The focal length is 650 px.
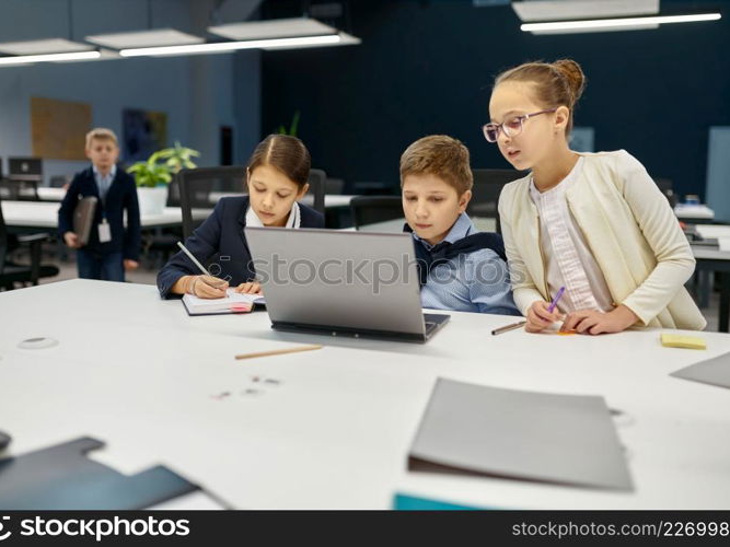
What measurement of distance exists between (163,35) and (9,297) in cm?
386

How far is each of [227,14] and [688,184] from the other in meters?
6.50

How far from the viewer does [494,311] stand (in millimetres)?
1494

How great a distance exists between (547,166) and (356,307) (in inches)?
23.0

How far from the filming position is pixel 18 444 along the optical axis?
27.6 inches

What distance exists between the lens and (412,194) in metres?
1.51

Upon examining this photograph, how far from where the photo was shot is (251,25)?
4583 mm

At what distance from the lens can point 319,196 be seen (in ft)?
6.88

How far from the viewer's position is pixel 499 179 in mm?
1971

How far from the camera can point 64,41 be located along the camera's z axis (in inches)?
199

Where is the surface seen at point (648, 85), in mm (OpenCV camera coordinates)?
(3463, -2293, 7949)

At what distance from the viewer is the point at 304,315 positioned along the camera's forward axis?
1184 millimetres

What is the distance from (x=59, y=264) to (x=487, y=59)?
5.80m

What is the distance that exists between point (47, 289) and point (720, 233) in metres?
2.75

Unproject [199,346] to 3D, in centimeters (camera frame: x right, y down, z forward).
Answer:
(-28, 12, 109)

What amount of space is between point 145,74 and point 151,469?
8942mm

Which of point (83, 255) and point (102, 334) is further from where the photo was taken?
point (83, 255)

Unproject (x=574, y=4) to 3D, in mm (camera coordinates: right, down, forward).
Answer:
(1232, -1584, 3834)

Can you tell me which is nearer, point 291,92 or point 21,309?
point 21,309

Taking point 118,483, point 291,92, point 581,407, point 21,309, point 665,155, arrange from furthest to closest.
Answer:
1. point 291,92
2. point 665,155
3. point 21,309
4. point 581,407
5. point 118,483

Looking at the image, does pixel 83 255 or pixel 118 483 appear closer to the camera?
pixel 118 483

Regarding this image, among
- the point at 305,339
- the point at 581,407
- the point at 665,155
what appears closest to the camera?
the point at 581,407

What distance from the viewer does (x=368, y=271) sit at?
104cm
